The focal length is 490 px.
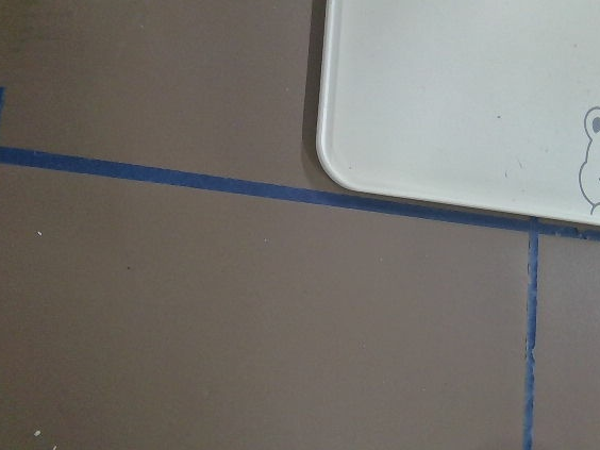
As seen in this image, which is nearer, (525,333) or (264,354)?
(264,354)

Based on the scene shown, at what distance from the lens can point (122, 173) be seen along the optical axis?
0.313 m

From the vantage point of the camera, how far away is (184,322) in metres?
0.317

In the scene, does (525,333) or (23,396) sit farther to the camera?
(525,333)

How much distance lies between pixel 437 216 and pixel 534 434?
0.197 m

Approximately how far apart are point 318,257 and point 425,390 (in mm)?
130

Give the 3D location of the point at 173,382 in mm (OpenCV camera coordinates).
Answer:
(-79, 99, 312)

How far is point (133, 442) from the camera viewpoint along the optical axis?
0.301 metres

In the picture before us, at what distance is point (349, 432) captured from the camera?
34.5 cm

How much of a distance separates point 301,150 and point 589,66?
29.4 centimetres

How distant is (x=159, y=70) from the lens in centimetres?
32.5

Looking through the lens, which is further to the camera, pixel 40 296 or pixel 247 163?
pixel 247 163

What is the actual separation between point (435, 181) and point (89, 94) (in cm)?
25.0

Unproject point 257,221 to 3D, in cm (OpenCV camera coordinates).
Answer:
(-2.8, -0.2, 33.7)

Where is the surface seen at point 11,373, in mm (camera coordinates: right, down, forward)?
(-164, 85, 285)

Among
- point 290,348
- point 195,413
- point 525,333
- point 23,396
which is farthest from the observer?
point 525,333

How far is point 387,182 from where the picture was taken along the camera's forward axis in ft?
1.208

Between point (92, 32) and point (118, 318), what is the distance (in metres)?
0.179

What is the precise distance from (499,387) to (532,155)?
0.637 feet

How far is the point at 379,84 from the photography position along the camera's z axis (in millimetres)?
374

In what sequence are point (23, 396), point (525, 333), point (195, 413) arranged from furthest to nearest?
1. point (525, 333)
2. point (195, 413)
3. point (23, 396)

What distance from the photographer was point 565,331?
16.25 inches

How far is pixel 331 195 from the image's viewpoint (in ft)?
1.167
